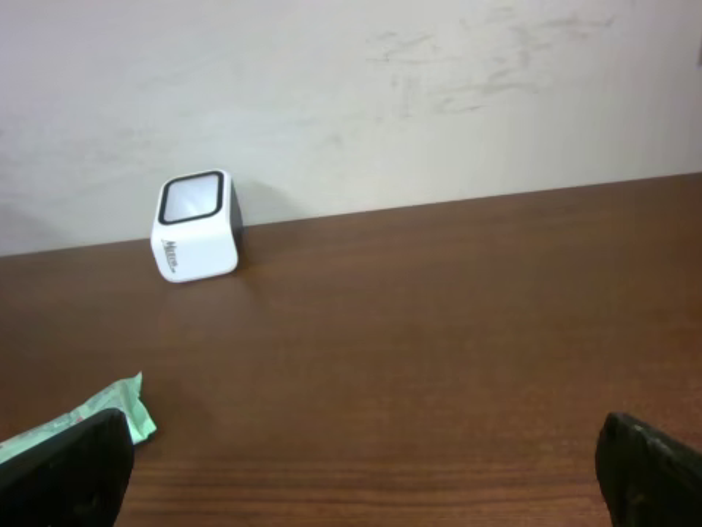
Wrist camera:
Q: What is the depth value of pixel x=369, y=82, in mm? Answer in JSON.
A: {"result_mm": 563}
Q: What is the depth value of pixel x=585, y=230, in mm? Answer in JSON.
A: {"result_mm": 496}
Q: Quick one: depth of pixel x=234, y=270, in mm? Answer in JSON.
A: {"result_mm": 555}
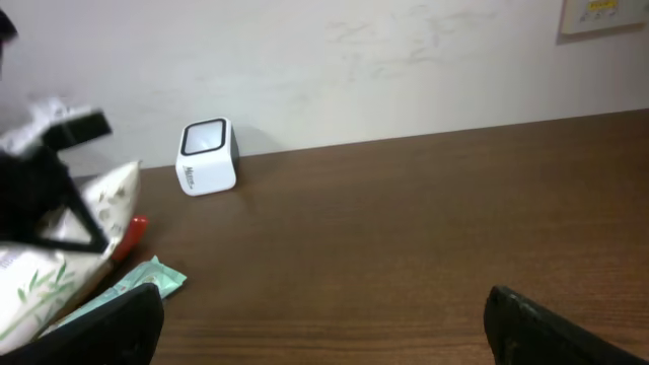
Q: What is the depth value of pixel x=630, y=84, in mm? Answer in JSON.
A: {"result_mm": 551}
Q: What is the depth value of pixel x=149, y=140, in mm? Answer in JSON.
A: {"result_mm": 662}
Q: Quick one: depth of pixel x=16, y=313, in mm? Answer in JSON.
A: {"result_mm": 303}
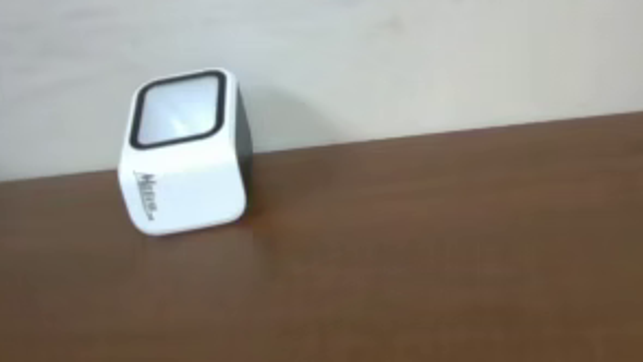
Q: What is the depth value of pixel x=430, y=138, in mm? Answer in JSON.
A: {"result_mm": 626}
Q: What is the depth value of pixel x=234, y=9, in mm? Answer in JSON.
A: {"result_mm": 624}
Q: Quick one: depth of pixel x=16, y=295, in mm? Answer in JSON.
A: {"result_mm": 534}
